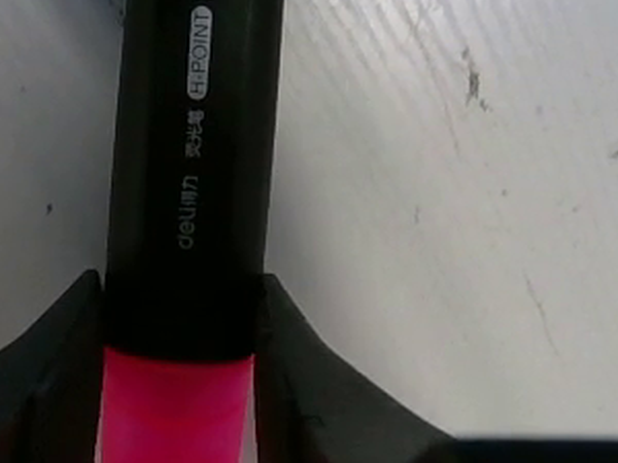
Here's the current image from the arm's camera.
- 3D distance between point x=462, y=173 and point x=371, y=15: 33mm
- point x=361, y=167 z distance from camera: 146mm
- depth reading for point x=349, y=264: 152mm
- point x=266, y=173–point x=3, y=112 distance: 47mm
